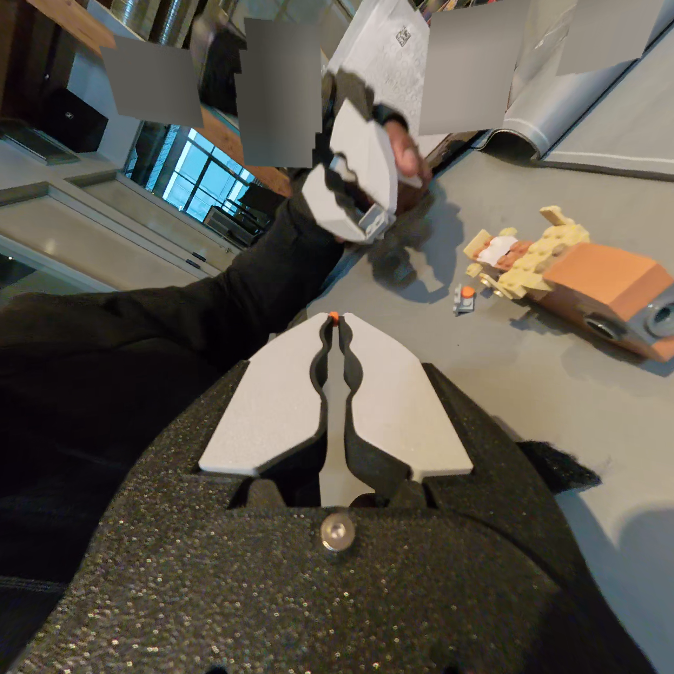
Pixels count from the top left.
Prompt: What depth does the camera see the point at 150,373 at? Use centimetres.
Response: Roughly 28.6 cm.

Prompt: I'd like the distance from the camera to the point at 589,252. Use centimetres.
Response: Roughly 9.5 cm.

Prompt: From the point at 589,252, how far is the point at 497,401? Use centimetres.
Response: Roughly 7.8 cm.

Prompt: please estimate depth for the point at 497,401
Use centimetres.
Response: Roughly 14.3 cm.

Prompt: The point at 265,247 to the point at 312,215, how far? Use centimetres.
Response: Roughly 16.9 cm.

